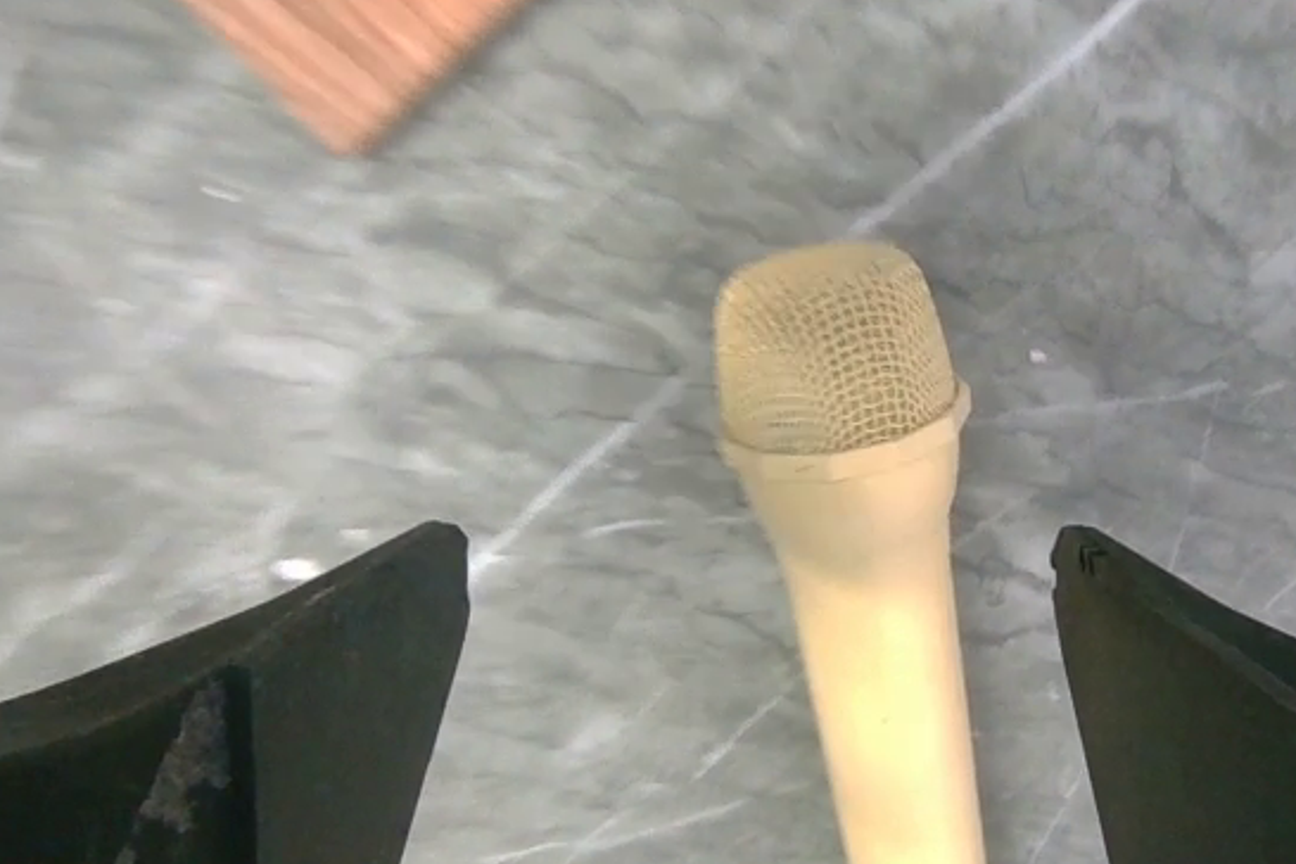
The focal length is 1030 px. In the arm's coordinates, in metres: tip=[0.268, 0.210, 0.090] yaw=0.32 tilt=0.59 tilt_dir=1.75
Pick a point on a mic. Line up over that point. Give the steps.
Mic: at (874, 611)
Going straight down, the gripper lands at: (742, 451)
Gap right in the image: about 0.026 m
Gap up in the image: about -0.034 m
Image right, in the arm's axes = (cos(yaw), sin(yaw)) = (cos(0.32), sin(0.32)) = (0.949, 0.315)
Image up, in the arm's axes = (-sin(yaw), cos(yaw)) = (-0.315, 0.949)
Move = gap right * image right + gap up * image up = 0.026 * (0.949, 0.315) + (-0.034) * (-0.315, 0.949) = (0.035, -0.024) m
New position = tip + move = (0.268, 0.210) + (0.035, -0.024) = (0.303, 0.186) m
Length of the move = sqrt(0.035^2 + (-0.024)^2) = 0.042 m
Lined up before moving (within 0.02 m)? 0.042 >= 0.02, so no
